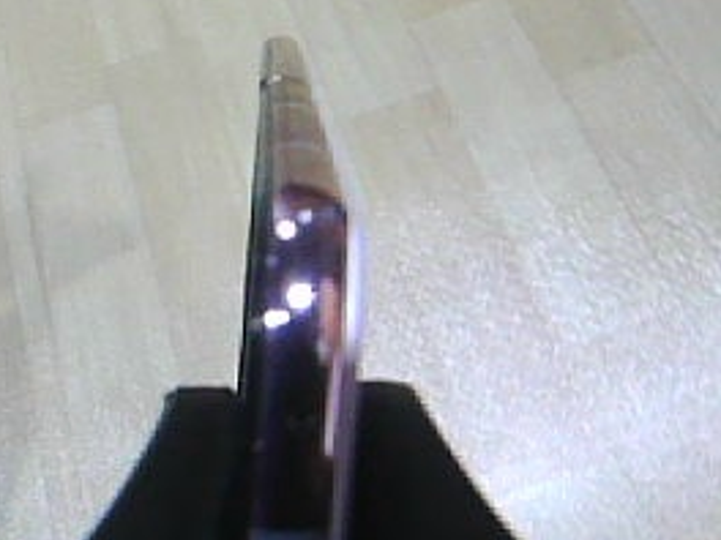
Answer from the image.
**depth of the spot at (124, 391)
I need it in m.**
1.36

**What's the range from the camera to the spot at (454, 45)? I need it in m.**
1.55

**Give me the depth of the spot at (419, 358). I need it in m.**
1.33

**Find the depth of the spot at (577, 36). I need it in m.**
1.53

**camera to the spot at (454, 287) distance pls
I need it in m.**
1.37

**Determine whether the spot at (61, 347) is located at a distance greater than 3 m from the camera. Yes or no?**
no

**How far away from the viewer does the spot at (632, 366) sit? I need it in m.**
1.29

